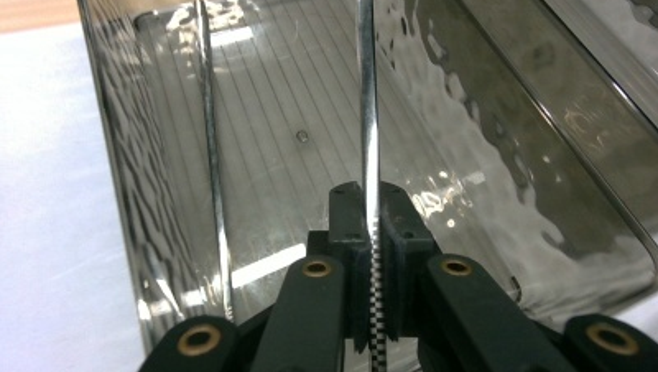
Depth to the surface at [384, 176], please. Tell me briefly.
7.9 inches.
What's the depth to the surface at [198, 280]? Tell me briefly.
The surface at [198, 280] sits about 6.7 inches away.
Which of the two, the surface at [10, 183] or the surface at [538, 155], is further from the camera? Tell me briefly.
The more distant is the surface at [10, 183].
